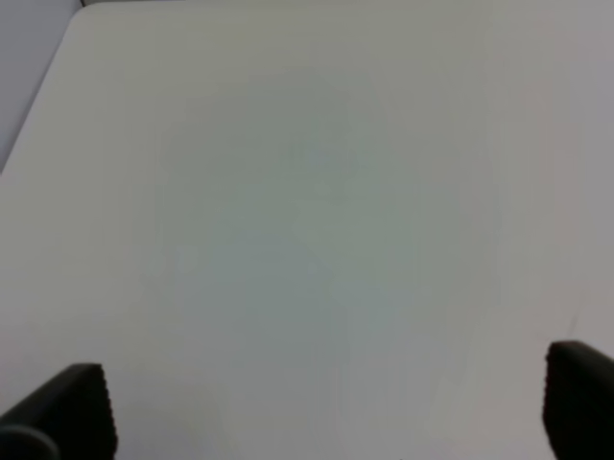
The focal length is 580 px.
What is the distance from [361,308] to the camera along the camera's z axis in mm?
342

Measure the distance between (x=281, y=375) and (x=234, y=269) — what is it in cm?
7.7

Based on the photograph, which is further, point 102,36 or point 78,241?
point 102,36

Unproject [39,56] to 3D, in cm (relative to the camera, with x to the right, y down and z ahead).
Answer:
(-22.4, -14.6, 48.3)

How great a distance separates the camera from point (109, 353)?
32.7cm

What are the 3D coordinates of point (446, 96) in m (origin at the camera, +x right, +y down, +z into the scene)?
(0.106, -0.109, 0.464)

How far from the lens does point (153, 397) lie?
311 mm

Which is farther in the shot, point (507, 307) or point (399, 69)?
point (399, 69)

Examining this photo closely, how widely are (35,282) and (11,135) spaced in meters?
0.146

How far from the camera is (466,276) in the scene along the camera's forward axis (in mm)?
355

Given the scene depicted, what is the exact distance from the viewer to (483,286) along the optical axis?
35.0 cm

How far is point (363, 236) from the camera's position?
1.230ft

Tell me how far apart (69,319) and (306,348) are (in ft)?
0.456

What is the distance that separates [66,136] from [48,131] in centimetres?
1.6

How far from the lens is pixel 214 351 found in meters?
0.327

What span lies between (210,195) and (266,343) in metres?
0.121

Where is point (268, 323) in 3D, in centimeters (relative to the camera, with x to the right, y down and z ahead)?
(-2.6, 5.2, 33.7)

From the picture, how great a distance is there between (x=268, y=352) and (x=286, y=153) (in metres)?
0.159

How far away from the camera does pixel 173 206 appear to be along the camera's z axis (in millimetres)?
393

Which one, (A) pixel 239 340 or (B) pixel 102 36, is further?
(B) pixel 102 36

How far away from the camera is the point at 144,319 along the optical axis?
0.340 meters
